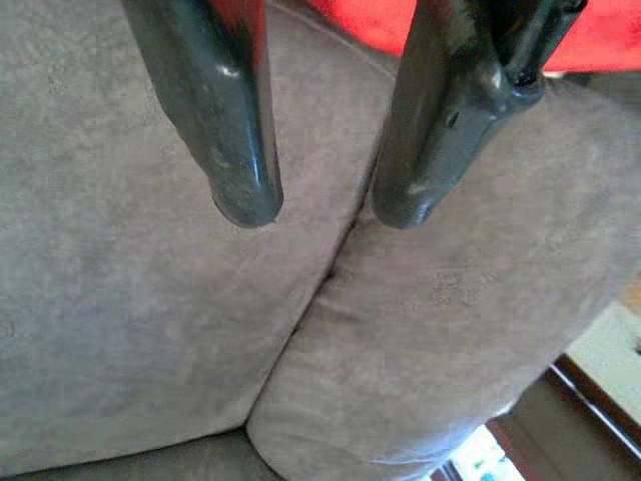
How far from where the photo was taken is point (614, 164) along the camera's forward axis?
0.288 metres

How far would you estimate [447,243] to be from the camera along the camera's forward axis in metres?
0.314

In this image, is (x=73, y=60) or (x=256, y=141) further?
(x=73, y=60)

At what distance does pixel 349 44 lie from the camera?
1.040 ft

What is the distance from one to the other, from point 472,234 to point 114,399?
36.2 centimetres

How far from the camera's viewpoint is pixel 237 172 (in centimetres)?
7.0

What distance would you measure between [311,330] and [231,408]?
0.170 m

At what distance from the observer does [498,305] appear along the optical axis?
0.332m

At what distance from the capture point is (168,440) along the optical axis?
478mm

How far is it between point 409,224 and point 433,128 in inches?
1.35

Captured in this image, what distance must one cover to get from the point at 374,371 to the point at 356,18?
306mm

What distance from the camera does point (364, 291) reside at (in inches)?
14.37

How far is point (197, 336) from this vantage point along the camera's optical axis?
0.372 meters

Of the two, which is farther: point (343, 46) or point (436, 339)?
point (436, 339)

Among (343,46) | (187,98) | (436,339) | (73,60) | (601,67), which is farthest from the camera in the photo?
(436,339)

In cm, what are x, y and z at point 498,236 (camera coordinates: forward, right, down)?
(30.3, 13.4, -0.1)

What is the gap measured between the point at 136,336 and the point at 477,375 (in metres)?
0.313

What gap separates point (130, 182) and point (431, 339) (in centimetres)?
27.4

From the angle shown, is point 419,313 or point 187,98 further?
point 419,313

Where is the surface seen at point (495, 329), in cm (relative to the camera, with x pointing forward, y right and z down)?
(34.5, 15.0, 7.9)

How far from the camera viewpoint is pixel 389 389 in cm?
39.7

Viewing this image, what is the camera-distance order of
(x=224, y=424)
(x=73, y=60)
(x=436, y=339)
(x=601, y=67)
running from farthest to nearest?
1. (x=224, y=424)
2. (x=436, y=339)
3. (x=601, y=67)
4. (x=73, y=60)

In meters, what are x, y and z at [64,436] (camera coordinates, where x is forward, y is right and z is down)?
(0.394, -0.257, 0.197)
